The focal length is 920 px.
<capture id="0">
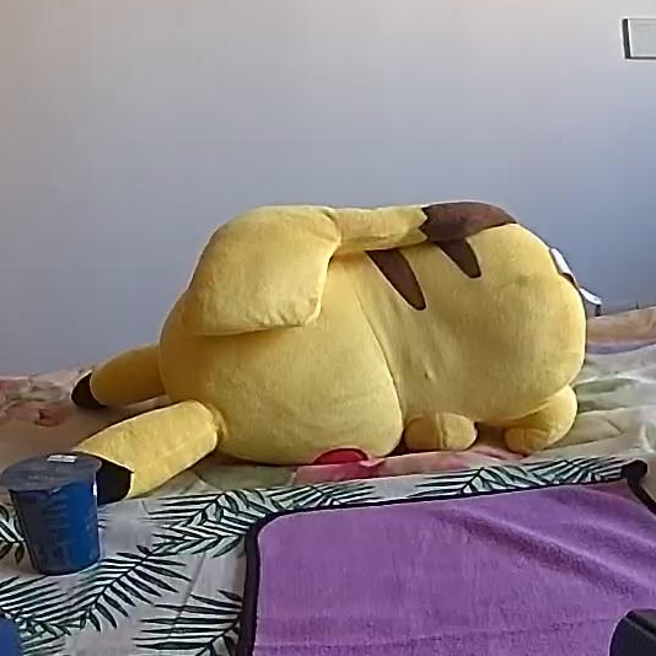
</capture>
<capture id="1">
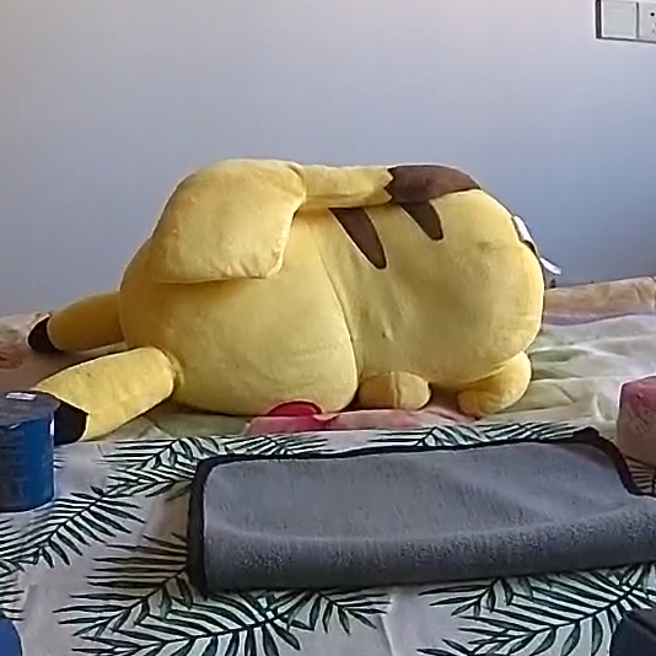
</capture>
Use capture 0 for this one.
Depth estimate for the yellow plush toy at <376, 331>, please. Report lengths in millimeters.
Looks like 772 millimetres.
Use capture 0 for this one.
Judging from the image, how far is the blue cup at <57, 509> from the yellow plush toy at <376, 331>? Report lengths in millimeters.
328 millimetres or so.
